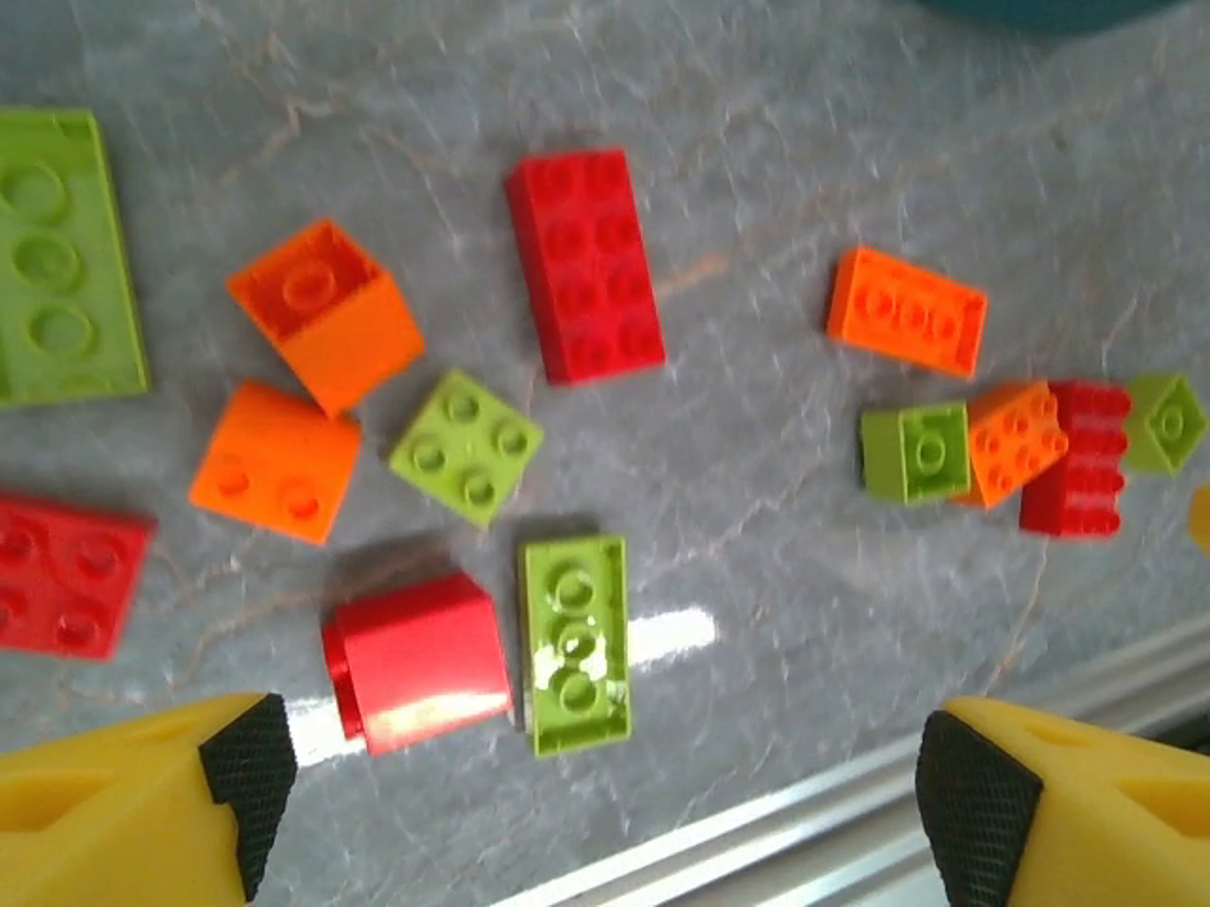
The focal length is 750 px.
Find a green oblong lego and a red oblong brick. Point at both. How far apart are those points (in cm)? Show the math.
Green oblong lego: pixel (571, 641), depth ≈ 22.9 cm
Red oblong brick: pixel (587, 265), depth ≈ 21.1 cm
Offset across the image ≈ 11.1 cm
Depth offset = 22.9 − 21.1 = 1.8 cm
Straight-line distance = √(offset across the image² + depth offset²) = √(11.1² + 1.8²) = 11.2 cm
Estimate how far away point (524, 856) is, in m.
0.23
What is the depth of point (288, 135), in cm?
19.6
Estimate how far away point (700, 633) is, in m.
0.26
